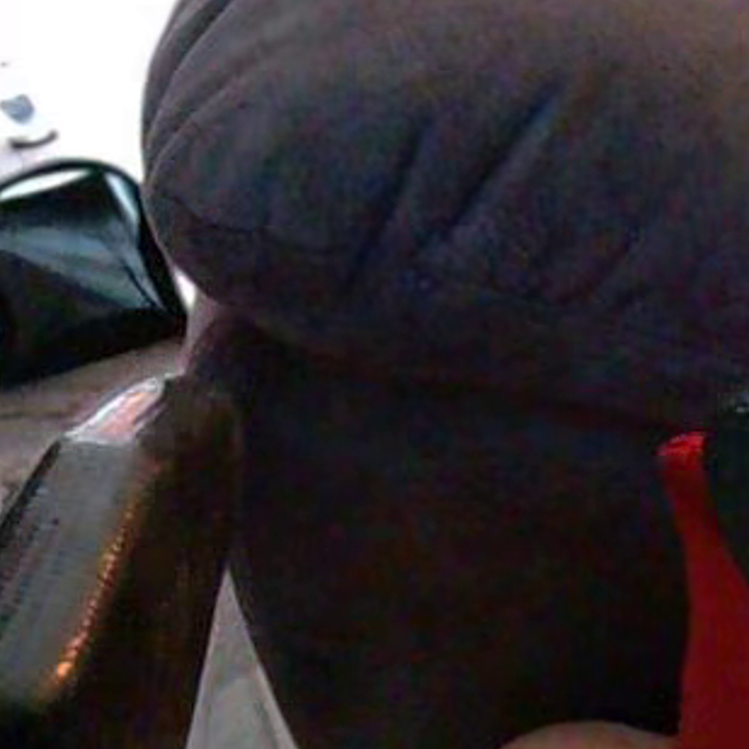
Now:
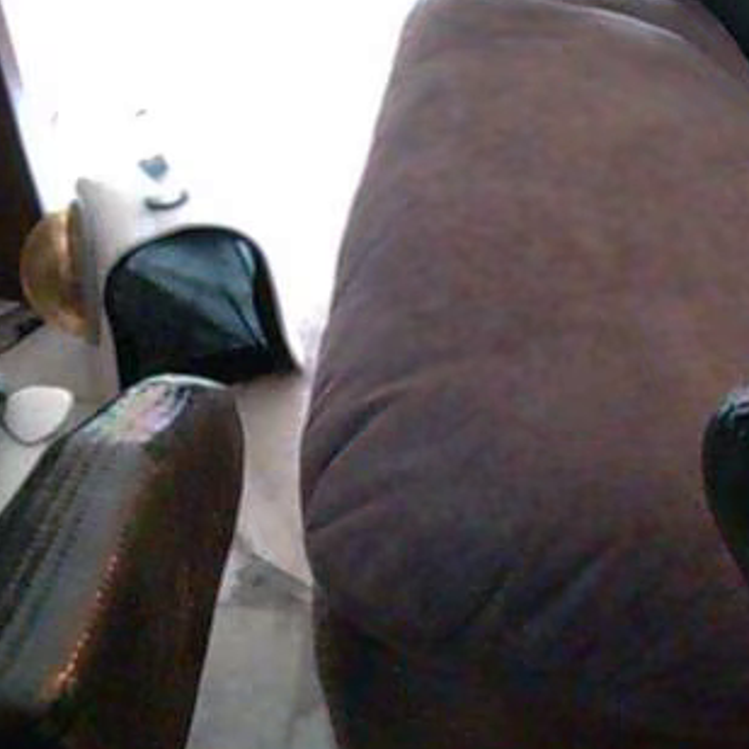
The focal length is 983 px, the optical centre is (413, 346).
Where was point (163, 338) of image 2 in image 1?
[41, 299]
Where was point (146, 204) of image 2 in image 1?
[10, 144]
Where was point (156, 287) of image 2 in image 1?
[28, 247]
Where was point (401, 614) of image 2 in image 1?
[278, 226]
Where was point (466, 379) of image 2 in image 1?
out of view
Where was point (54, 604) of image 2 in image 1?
on the gripper
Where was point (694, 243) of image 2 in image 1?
out of view
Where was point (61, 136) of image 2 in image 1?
out of view
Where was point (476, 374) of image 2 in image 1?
out of view
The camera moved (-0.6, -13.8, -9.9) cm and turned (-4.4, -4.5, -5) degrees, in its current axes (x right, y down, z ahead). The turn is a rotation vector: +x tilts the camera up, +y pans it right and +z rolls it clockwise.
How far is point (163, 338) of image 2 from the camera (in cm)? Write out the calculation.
In image 1: (41, 299)
Lens distortion: small
Without the rotation = (41, 299) rotated by (4.4, 4.5, 5) degrees = (133, 197)
Shift in y = 197 − 338 = -141 px
Pixels from centre = 197 − 346 = -149 px
Depth = (focal length × move down − pixels from centre × move ahead) ÷ shift = (983 × (-13.8) − (-149) × (-9.9)) ÷ (-141) = (-13565.4 − 1475.1) ÷ (-141) = -15040.5 ÷ (-141) = 106.7 cm
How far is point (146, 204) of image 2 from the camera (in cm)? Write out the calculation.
In image 1: (10, 144)
Lens distortion: small
Without the rotation = (10, 144) rotated by (4.4, 4.5, 5) degrees = (112, 40)
Shift in y = 40 − 204 = -164 px
Pixels from centre = 40 − 346 = -306 px
Depth = (focal length × move down − pixels from centre × move ahead) ÷ shift = (983 × (-13.8) − (-306) × (-9.9)) ÷ (-164) = (-13565.4 − 3029.4) ÷ (-164) = -16594.8 ÷ (-164) = 101.2 cm
